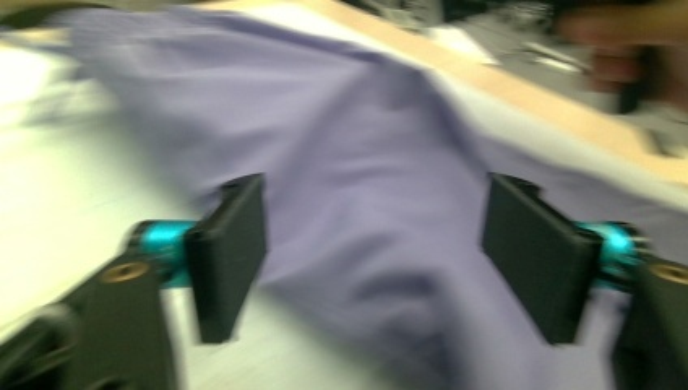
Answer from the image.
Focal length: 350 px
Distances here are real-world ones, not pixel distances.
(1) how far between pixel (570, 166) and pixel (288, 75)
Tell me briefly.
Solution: The distance separating pixel (570, 166) and pixel (288, 75) is roughly 8.7in.
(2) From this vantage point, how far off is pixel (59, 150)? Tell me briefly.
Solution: The z-distance from the camera to pixel (59, 150) is 8.0in.
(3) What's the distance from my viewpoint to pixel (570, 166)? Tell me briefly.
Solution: Pixel (570, 166) appears at a camera distance of 10.5in.
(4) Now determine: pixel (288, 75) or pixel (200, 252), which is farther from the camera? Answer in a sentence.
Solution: When pixel (288, 75) and pixel (200, 252) are compared by camera distance, the farther is pixel (288, 75).
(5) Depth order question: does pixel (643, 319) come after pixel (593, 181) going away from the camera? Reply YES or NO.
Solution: NO
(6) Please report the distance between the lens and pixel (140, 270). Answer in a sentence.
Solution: Relative to the camera, pixel (140, 270) sits at a depth of 2.6in.
